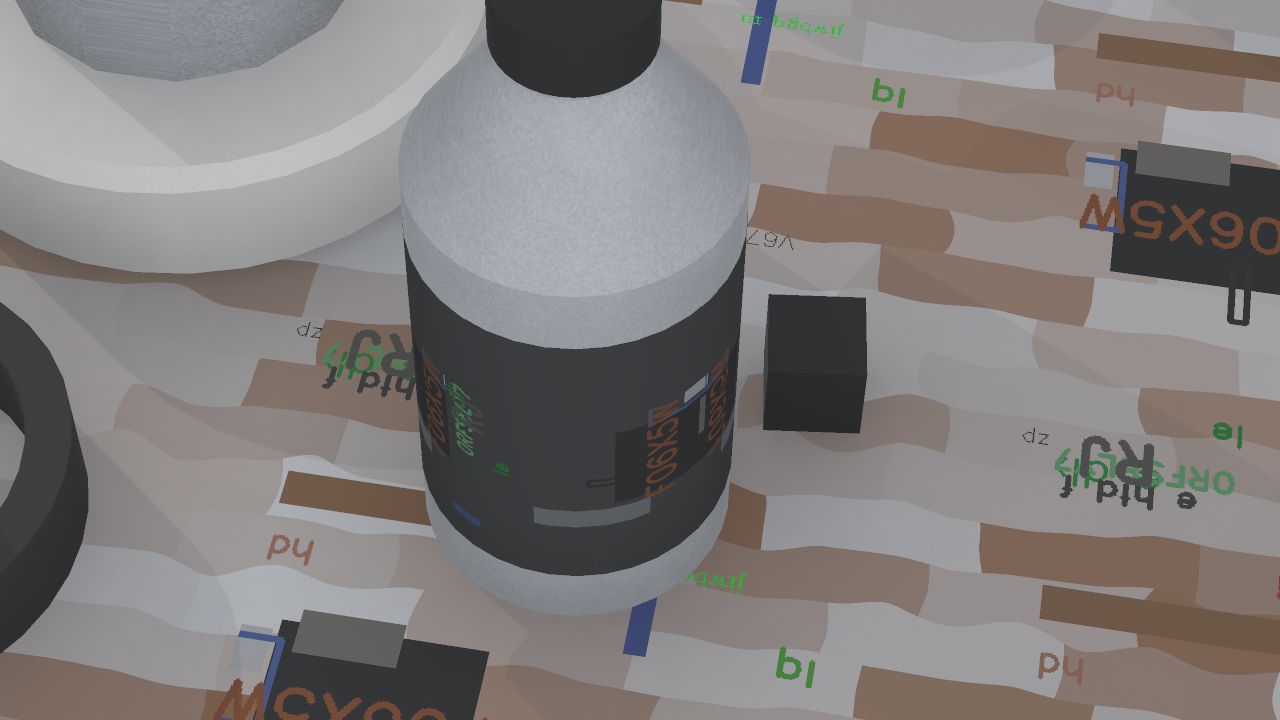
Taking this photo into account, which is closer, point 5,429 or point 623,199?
point 623,199

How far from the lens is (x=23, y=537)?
552 millimetres

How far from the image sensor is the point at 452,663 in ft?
1.850

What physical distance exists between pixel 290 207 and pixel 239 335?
1.20 inches

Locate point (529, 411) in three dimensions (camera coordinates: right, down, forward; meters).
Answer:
(-0.020, 0.009, 0.517)

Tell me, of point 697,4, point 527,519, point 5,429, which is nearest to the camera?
point 527,519

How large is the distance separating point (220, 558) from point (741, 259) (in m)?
0.136

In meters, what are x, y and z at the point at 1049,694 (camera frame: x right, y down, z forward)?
(0.082, 0.067, 0.561)

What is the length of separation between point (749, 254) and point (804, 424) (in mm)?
50

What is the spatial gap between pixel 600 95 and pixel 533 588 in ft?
0.420

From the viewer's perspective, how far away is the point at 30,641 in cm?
56.6

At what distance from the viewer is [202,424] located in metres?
0.599

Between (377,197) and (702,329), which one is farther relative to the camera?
(377,197)

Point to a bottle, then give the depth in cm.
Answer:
[575,304], 49.0 cm

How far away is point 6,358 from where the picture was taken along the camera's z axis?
1.900 feet

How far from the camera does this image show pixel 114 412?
0.601 meters

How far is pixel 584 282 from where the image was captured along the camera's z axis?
488 mm

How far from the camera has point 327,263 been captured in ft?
2.056
